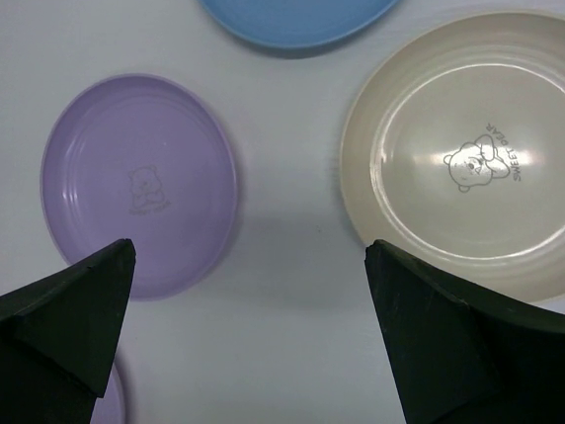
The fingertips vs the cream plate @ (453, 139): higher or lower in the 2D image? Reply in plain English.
The fingertips are lower in the 2D image.

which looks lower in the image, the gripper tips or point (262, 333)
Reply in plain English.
In the image, point (262, 333) appears lower than the gripper tips.

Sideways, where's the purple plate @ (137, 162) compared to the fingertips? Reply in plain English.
4.1in to the left to line up with the purple plate @ (137, 162).

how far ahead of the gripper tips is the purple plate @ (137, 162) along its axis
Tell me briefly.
6.9in in the pointing direction.

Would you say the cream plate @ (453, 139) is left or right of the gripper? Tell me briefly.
right

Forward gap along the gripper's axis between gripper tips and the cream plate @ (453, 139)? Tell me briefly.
About 5.1in, forward only.

